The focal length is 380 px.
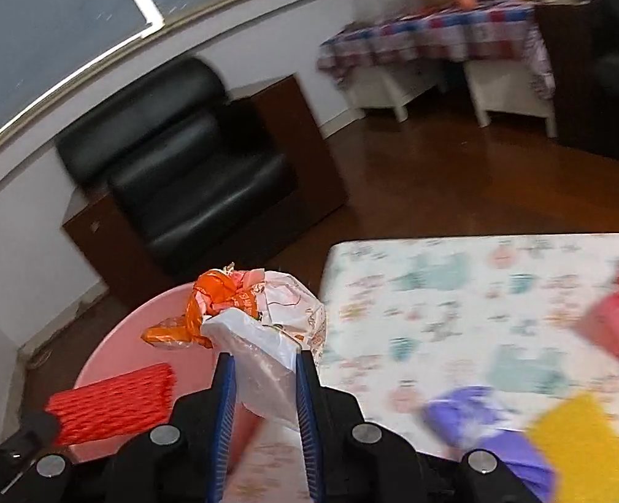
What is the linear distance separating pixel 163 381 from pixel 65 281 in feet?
5.892

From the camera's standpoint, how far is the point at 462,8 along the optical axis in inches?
48.32

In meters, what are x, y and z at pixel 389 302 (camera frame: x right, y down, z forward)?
(0.068, 0.042, 0.311)

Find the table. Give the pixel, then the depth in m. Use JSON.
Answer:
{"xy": [484, 295], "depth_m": 0.275}

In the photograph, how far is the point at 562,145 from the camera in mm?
1190

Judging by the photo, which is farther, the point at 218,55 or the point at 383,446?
the point at 218,55

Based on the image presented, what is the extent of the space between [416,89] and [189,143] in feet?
4.211

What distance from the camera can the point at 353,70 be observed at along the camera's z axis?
194.7 centimetres

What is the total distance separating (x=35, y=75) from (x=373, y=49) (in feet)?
5.293

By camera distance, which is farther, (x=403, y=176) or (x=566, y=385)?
(x=403, y=176)

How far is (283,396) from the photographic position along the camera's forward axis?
4.64 inches

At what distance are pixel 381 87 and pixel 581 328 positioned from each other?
1.930 metres

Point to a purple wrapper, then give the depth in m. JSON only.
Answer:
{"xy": [484, 427], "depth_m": 0.181}

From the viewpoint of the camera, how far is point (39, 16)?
113.3cm

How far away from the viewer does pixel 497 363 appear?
229 mm

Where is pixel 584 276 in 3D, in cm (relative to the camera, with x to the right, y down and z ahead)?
(21.9, 1.6, 24.0)

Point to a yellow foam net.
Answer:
(583,461)

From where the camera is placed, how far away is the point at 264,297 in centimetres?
13.7

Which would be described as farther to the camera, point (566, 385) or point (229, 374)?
point (566, 385)

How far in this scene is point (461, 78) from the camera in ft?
6.203
